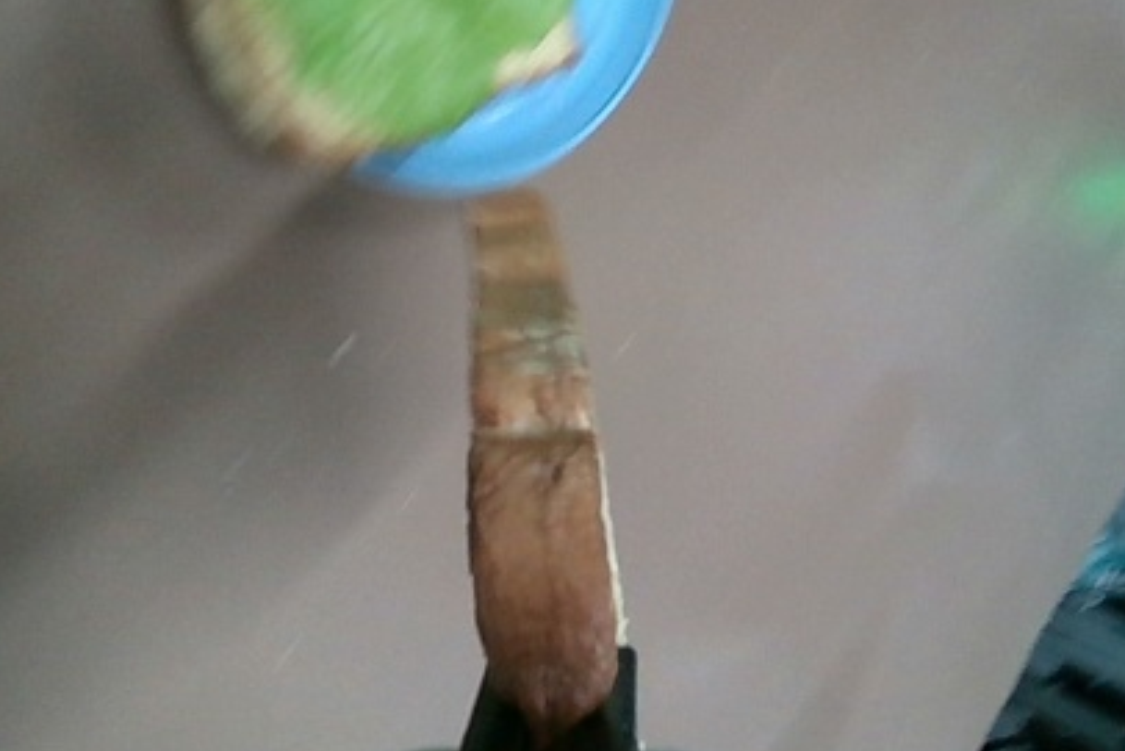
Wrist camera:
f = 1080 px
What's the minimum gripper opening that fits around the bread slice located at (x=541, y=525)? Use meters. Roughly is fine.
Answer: 0.02m
